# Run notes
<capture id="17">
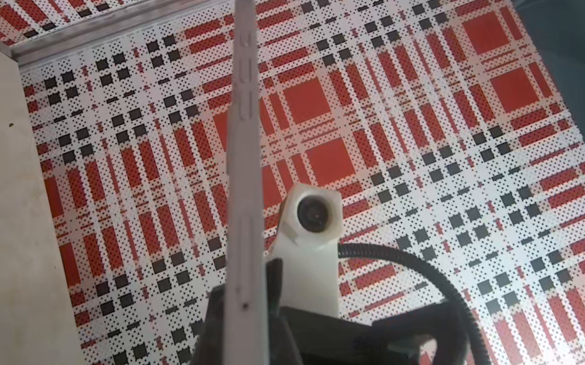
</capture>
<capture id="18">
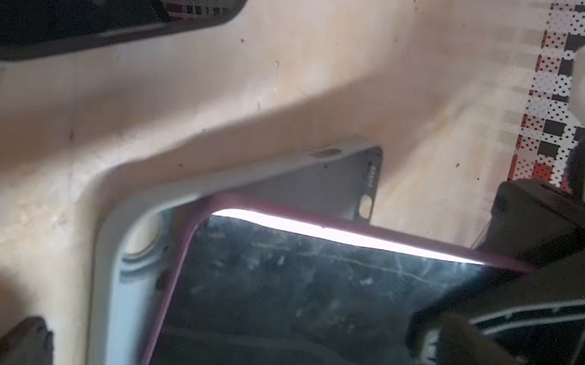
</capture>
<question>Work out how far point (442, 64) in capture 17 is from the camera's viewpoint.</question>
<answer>30.4 inches</answer>
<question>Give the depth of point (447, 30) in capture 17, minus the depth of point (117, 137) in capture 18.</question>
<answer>26.8 inches</answer>
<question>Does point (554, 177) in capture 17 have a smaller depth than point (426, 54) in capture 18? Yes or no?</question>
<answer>No</answer>
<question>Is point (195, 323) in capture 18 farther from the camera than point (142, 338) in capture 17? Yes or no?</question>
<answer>No</answer>
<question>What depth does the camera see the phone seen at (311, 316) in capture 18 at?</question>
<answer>5.5 inches</answer>
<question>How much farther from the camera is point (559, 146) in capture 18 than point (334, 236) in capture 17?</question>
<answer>13.2 inches</answer>
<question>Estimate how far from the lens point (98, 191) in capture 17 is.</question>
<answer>26.8 inches</answer>
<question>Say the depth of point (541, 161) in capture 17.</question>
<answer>30.7 inches</answer>
